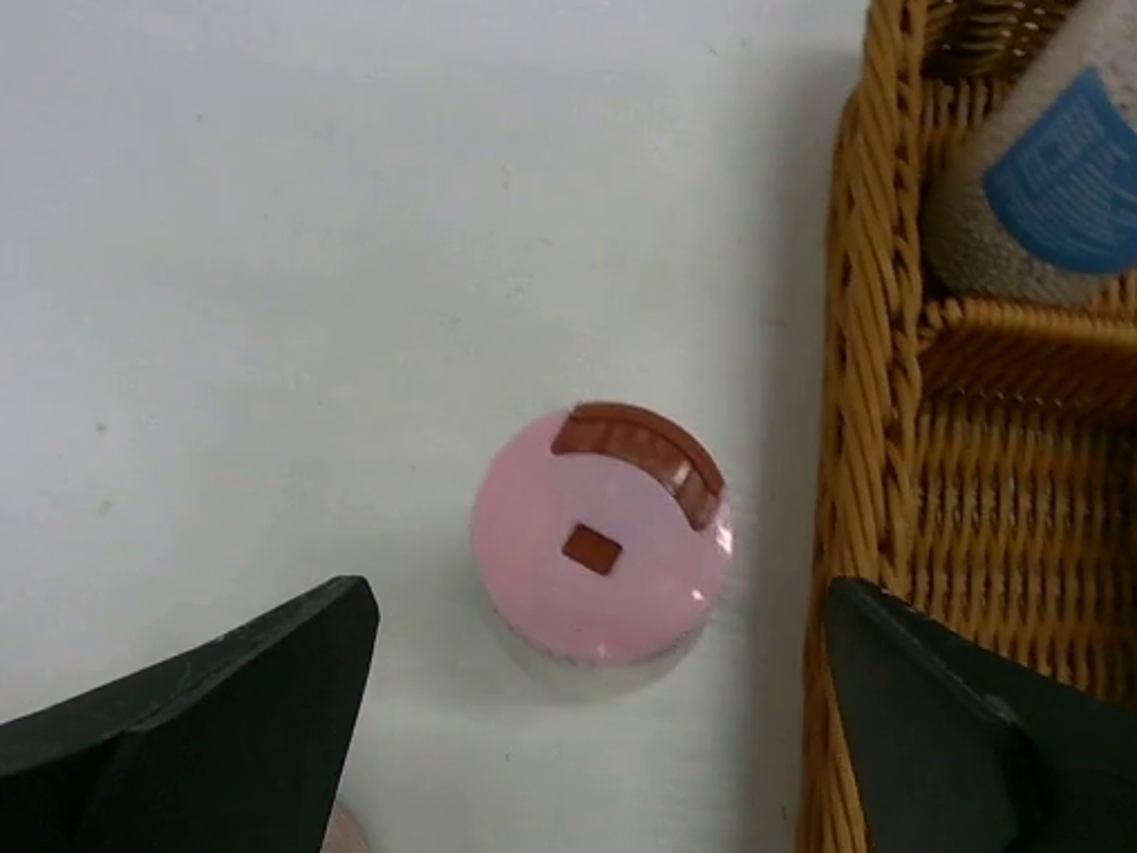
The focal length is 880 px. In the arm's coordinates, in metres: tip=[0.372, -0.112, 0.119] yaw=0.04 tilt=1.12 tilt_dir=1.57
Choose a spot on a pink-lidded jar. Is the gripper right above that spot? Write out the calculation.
Pink-lidded jar: pixel (603, 533)
Going straight down, the gripper lands at: (595, 598)
Gap right in the picture ≈ 0.000 m
Gap up in the picture ≈ 0.011 m
Picture right, in the arm's axes = (cos(yaw), sin(yaw)) = (cos(0.04), sin(0.04)) = (0.999, 0.040)
Picture up, in the arm's axes = (-sin(yaw), cos(yaw)) = (-0.040, 0.999)
Move = gap right × picture right + gap up × picture up = 0.000 × (0.999, 0.040) + 0.011 × (-0.040, 0.999) = (0.000, 0.011) m
New position = tip + move = (0.372, -0.112) + (0.000, 0.011) = (0.372, -0.101) m
Length of the move = √(0.000² + 0.011²) = 0.011 m
Lined up (within 0.02 m)? 0.011 < 0.02, so yes
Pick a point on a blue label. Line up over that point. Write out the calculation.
Blue label: pixel (1091, 198)
Going straight down, the gripper lands at: (595, 598)
Gap right in the picture ≈ 0.117 m
Gap up in the picture ≈ 0.097 m
Picture right, in the arm's axes = (cos(yaw), sin(yaw)) = (cos(0.04), sin(0.04)) = (0.999, 0.040)
Picture up, in the arm's axes = (-sin(yaw), cos(yaw)) = (-0.040, 0.999)
Move = gap right × picture right + gap up × picture up = 0.117 × (0.999, 0.040) + 0.097 × (-0.040, 0.999) = (0.113, 0.102) m
New position = tip + move = (0.372, -0.112) + (0.113, 0.102) = (0.485, -0.010) m
Length of the move = √(0.113² + 0.102²) = 0.152 m
Lined up to begin with (within 0.02 m)? 0.152 ≥ 0.02, so no
